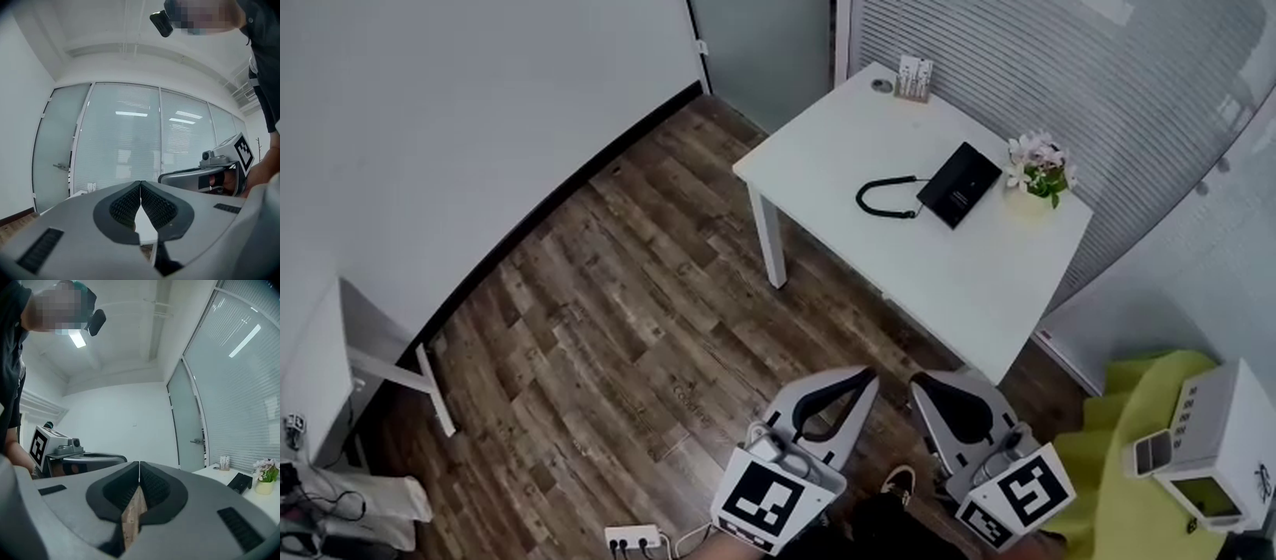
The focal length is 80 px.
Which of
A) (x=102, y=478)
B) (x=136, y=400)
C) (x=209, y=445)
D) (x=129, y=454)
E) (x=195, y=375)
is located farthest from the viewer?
(x=136, y=400)

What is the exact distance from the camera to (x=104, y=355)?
193.1 cm

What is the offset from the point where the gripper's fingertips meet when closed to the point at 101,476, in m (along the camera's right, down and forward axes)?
(-0.027, -0.001, -0.043)

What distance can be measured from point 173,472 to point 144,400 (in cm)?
199.1

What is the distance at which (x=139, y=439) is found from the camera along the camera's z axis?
184.0cm

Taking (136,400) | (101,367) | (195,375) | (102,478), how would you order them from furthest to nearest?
1. (101,367)
2. (136,400)
3. (195,375)
4. (102,478)

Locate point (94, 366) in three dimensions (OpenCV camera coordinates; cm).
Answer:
(-132.8, -156.0, 197.0)

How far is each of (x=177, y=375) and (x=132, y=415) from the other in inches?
50.71

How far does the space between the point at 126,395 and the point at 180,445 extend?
1.738 m

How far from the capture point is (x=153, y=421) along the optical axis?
6.235ft

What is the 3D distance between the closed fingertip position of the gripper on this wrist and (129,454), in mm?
1845

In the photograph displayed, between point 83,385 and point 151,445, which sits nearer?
point 151,445

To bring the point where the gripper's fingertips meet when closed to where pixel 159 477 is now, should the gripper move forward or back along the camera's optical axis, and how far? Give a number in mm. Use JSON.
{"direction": "back", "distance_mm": 39}

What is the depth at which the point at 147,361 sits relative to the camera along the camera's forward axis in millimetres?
2246

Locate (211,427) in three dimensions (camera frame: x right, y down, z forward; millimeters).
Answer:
(853, 81, 796)

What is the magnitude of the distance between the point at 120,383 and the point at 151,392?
874 mm

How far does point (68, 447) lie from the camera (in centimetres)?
12.1

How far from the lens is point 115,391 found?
2.032 metres

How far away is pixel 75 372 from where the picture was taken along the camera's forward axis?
2.165 metres

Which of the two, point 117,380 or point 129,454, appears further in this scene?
point 117,380

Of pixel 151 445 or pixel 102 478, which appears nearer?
pixel 102 478

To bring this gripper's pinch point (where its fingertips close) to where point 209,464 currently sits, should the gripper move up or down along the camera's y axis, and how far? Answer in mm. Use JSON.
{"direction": "down", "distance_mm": 518}

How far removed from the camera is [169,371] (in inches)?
64.26

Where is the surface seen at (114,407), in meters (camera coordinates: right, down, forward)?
(-0.638, -0.303, 1.955)

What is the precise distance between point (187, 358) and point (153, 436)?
163.1 cm

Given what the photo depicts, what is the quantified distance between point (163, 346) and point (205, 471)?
2.573m

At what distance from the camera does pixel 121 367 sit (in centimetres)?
220.2
